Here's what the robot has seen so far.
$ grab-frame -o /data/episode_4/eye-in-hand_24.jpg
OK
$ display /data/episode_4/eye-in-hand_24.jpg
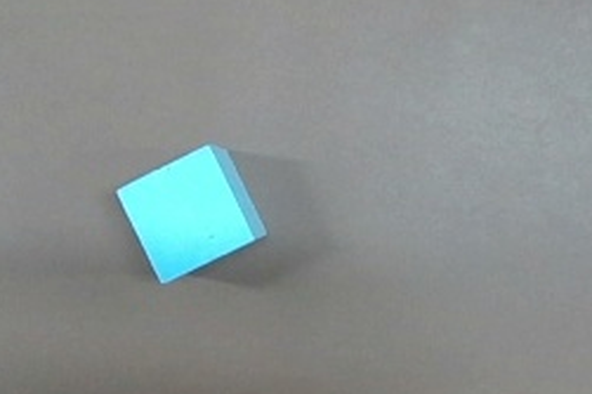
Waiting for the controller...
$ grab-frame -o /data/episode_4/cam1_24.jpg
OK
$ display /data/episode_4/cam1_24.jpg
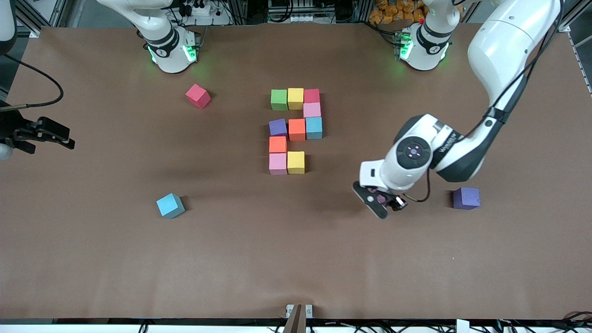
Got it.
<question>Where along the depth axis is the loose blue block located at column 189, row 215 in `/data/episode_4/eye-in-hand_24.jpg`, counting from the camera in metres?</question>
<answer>0.507</answer>
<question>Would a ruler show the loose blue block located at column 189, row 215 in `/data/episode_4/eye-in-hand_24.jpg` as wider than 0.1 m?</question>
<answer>no</answer>
